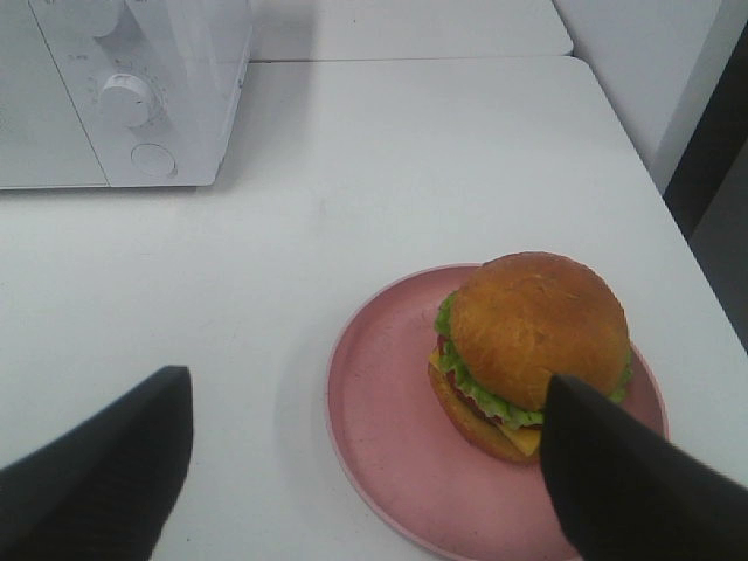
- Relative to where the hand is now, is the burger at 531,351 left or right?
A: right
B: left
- A
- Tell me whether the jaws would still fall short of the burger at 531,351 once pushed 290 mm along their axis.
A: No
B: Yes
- A
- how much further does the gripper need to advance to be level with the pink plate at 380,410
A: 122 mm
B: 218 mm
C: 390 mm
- B
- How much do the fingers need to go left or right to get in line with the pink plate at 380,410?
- right: 8 mm
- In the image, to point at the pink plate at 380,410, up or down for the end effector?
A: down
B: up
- A
